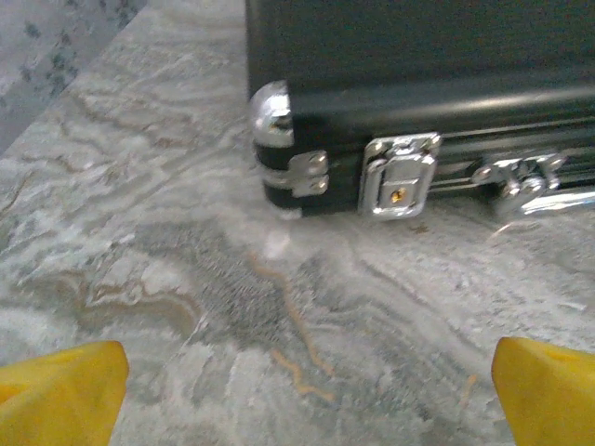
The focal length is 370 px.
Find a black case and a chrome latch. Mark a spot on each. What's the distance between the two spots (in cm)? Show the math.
Black case: pixel (389, 104), depth ≈ 12.2 cm
Chrome latch: pixel (400, 163), depth ≈ 13.0 cm
Gap in the image plane ≈ 1.9 cm
Depth gap = 13.0 − 12.2 = 0.8 cm
Distance = √(gap in the image plane² + depth gap²) = √(1.9² + 0.8²) = 2.1 cm
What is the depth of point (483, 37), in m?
0.134
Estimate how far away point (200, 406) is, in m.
0.132
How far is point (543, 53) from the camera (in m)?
0.128
